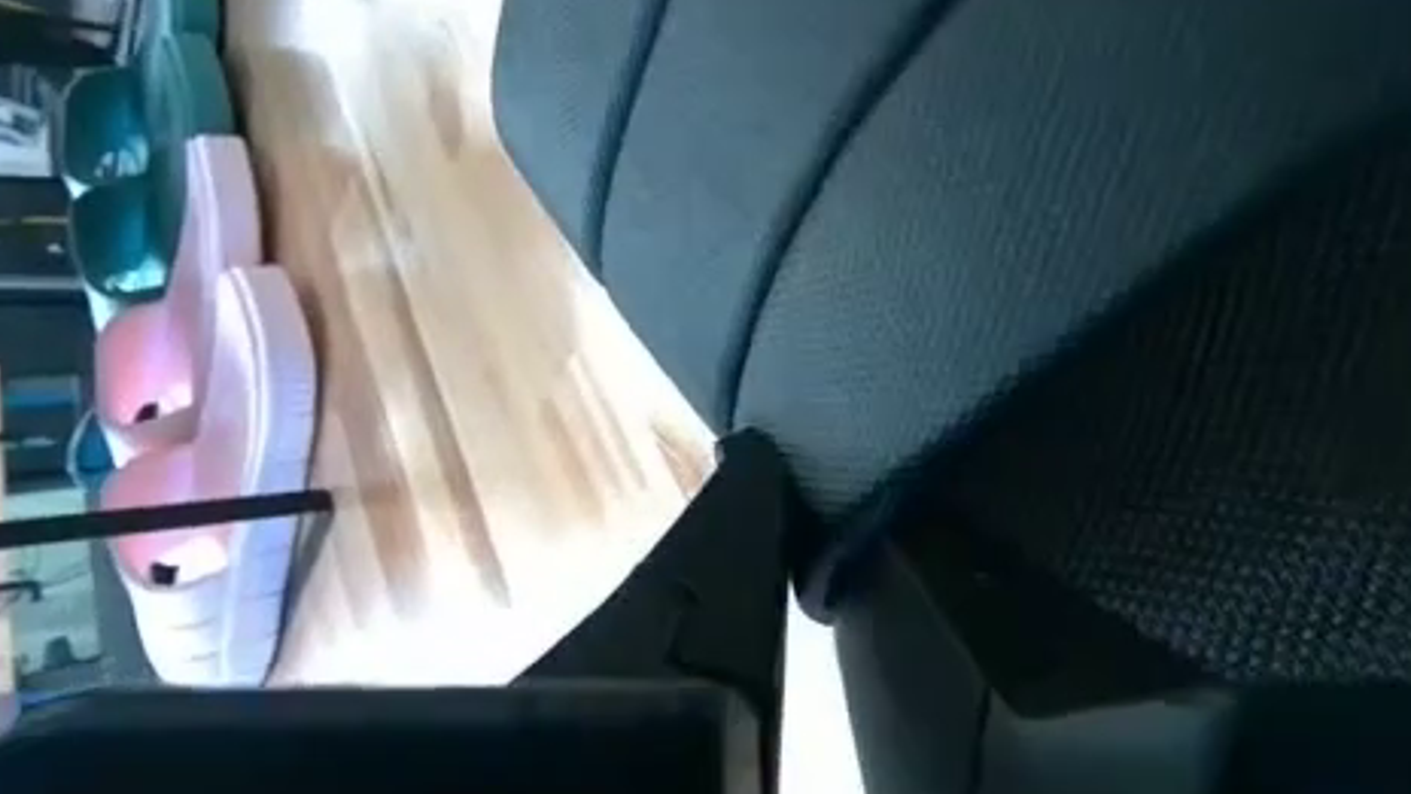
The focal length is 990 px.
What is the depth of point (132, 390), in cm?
50.4
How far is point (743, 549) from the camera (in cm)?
7.7
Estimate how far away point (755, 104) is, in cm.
9.9
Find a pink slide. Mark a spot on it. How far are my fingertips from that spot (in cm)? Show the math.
Where the fingertips would meet: pixel (825, 491), depth ≈ 11.0 cm
Pink slide: pixel (150, 357), depth ≈ 52.0 cm
Ahead = object depth − fingertip depth = 52.0 − 11.0 = 41.0 cm
Right of the fingertips ≈ -32.1 cm
Down from the fingertips ≈ 0.1 cm
Distance = √(ahead² + right² + down²) = √(41.0² + (-32.1)² + 0.1²) = 52.1 cm
